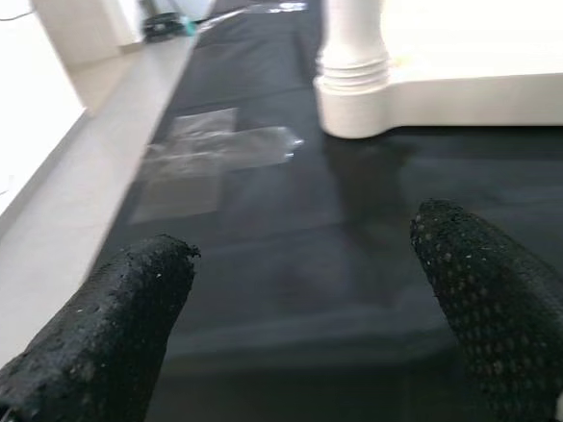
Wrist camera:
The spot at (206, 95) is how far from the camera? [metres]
Roughly 0.391 metres from the viewpoint.
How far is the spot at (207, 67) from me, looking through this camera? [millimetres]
It's about 455 millimetres away.
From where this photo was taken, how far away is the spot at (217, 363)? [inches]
I'd estimate 6.8 inches.
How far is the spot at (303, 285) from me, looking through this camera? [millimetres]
Around 192 millimetres.
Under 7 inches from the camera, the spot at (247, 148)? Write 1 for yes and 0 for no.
0
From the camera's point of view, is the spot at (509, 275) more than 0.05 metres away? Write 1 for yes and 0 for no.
1
